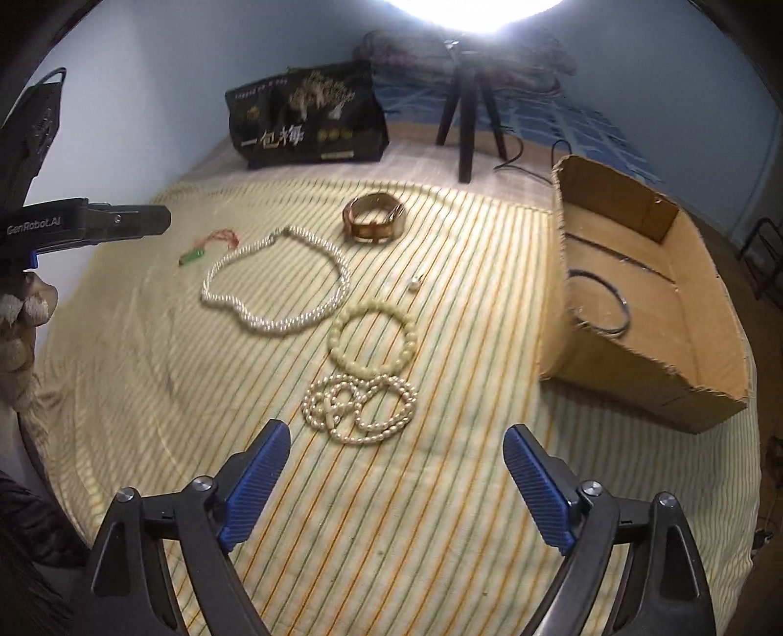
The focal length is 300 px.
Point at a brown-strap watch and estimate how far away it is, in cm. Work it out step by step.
Location: (390, 228)
Edges: (343, 223), (406, 212)
Size in pixels = √((406 - 343)² + (223 - 212)²) = 64 px
Actual size ≈ 5.6 cm
Depth = focal length · actual size / size in pixels = 300 · 5.6 / 64 = 26.2 cm
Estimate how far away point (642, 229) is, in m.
0.254
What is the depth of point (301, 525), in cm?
13.9
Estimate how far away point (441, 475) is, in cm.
15.3
